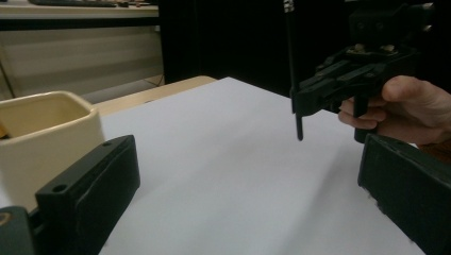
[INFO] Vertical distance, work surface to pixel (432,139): 9.9 cm.
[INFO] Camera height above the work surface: 22.2 cm.
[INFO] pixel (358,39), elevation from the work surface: 19.0 cm.
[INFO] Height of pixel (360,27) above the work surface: 20.2 cm.
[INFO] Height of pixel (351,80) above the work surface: 16.4 cm.
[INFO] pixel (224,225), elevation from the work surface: 0.0 cm.
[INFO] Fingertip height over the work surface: 15.8 cm.
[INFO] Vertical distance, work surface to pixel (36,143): 10.5 cm.
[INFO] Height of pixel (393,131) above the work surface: 10.3 cm.
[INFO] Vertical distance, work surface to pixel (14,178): 7.9 cm.
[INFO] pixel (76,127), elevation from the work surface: 10.7 cm.
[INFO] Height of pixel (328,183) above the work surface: 0.0 cm.
